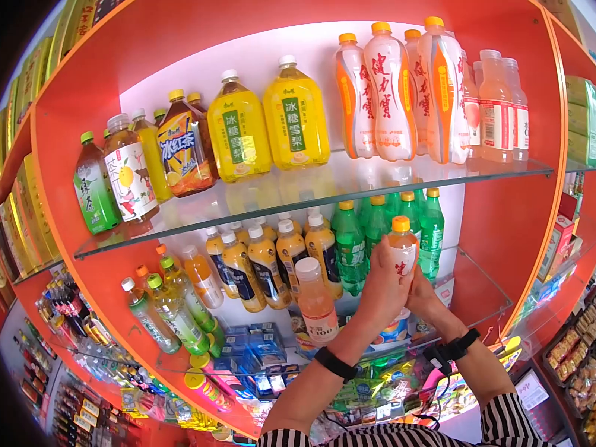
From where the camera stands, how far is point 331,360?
0.873 feet

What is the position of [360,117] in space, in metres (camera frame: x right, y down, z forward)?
(0.097, -0.173, 0.332)

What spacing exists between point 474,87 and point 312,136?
29.9 centimetres

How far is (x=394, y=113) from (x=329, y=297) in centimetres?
31.8

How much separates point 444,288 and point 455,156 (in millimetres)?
556

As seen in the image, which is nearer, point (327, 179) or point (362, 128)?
point (362, 128)

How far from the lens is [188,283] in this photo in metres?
0.457

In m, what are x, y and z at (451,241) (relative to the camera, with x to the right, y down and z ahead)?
(0.482, 0.054, 0.604)

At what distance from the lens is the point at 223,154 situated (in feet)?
1.143

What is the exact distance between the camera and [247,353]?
25.75 inches

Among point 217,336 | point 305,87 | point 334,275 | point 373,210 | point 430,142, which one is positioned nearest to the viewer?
point 430,142

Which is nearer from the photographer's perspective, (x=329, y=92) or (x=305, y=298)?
(x=305, y=298)

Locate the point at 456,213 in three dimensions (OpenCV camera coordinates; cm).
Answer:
(46.5, -3.3, 56.0)

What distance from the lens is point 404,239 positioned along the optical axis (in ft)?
1.175

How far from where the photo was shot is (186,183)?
37.0 cm

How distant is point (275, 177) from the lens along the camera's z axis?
0.393 metres

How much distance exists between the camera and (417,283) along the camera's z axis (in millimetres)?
363

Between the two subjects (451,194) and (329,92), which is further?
(451,194)

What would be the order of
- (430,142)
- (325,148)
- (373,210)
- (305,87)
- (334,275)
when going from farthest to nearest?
(334,275), (373,210), (325,148), (305,87), (430,142)

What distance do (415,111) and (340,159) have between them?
0.763ft

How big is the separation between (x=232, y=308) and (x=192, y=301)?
306 mm

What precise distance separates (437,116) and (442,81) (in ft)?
0.175

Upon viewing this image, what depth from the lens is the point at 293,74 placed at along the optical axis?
0.323 m
